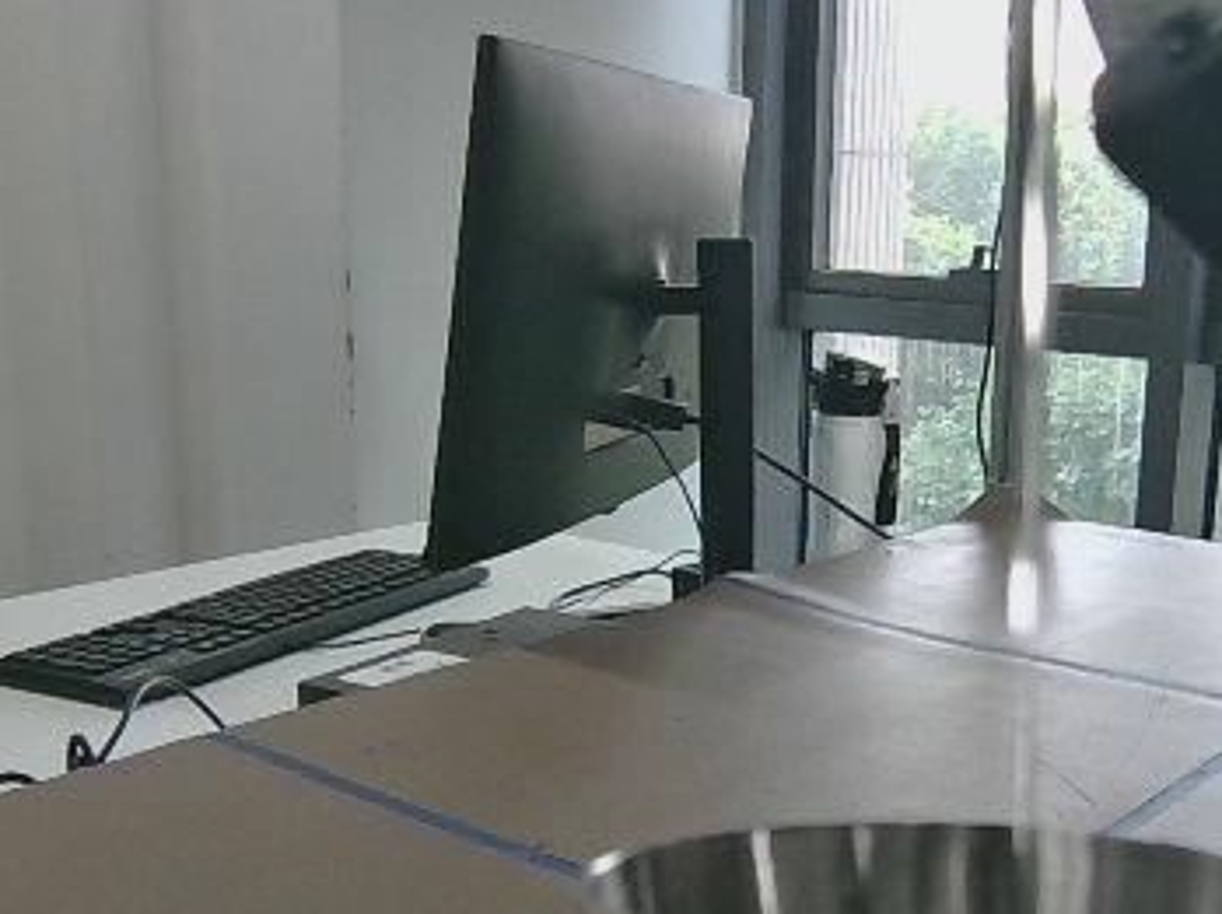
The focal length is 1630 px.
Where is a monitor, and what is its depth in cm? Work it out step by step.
Pixel: (603, 166)
Endpoints: (578, 523), (623, 70)
Apparent span = sqrt((623 - 578)**2 + (523 - 70)**2) = 455 px
Actual span ~ 31.2 cm
Depth = focal length * actual span / apparent span = 1630 * 31.2 / 455 = 111.8 cm
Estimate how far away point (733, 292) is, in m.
1.186
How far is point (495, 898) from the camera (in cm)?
62.9
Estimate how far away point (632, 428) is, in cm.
120.9
